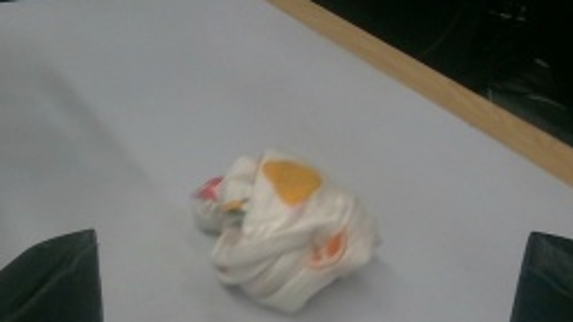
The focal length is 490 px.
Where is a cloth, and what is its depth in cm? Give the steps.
Location: (294, 228)
Edges: (236, 163), (322, 287)
Size in pixels = √((322 - 236)² + (287 - 163)²) = 151 px
Real size ≈ 7.8 cm
Distance = focal length × real size / size in pixels = 490 × 7.8 / 151 = 25.3 cm
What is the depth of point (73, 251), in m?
0.082
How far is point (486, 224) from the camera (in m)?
0.341
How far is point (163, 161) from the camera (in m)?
0.348
